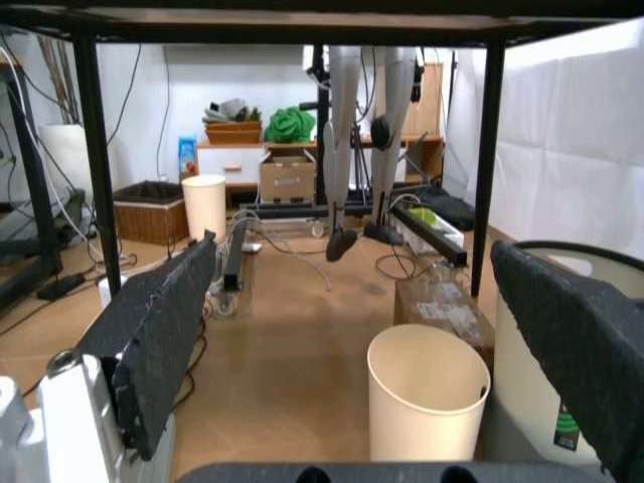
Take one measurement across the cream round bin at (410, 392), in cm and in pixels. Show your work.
Real span ≈ 21.8 cm
Endpoints: (369, 392), (488, 392)
Apparent span = 488 - 369 = 119 px
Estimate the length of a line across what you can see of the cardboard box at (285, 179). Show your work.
Real span ≈ 33.9 cm
Endpoints: (261, 179), (313, 179)
Apparent span = 313 - 261 = 52 px
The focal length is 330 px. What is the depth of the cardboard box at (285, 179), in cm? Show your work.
Distance = focal length × real span / apparent span = 330 × 33.9 / 52 = 215.1 cm
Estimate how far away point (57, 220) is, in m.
1.79
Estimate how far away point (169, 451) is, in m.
0.75
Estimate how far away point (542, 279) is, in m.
0.10
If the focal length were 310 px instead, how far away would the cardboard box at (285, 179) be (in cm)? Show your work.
Distance = focal length × real span / apparent span = 310 × 33.9 / 52 = 202.1 cm
